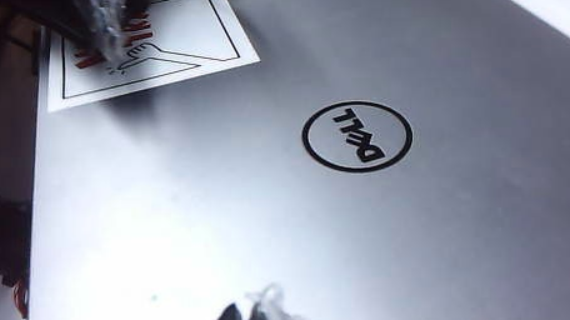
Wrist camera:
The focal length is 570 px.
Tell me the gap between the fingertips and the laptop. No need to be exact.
13cm
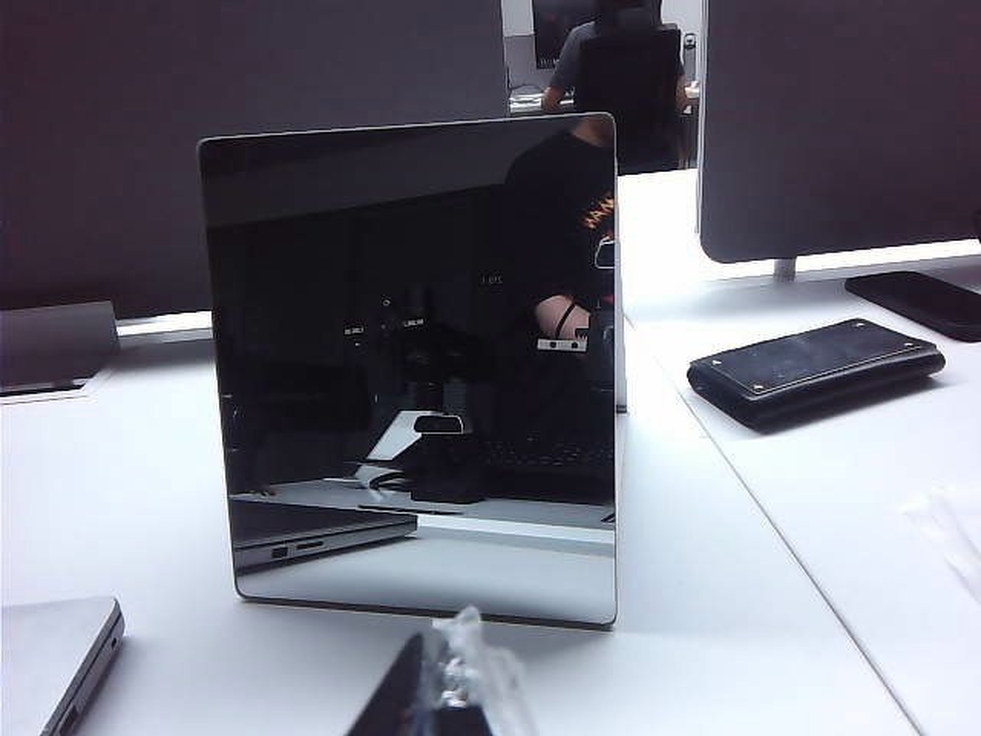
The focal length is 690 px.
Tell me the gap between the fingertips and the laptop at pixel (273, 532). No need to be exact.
27cm
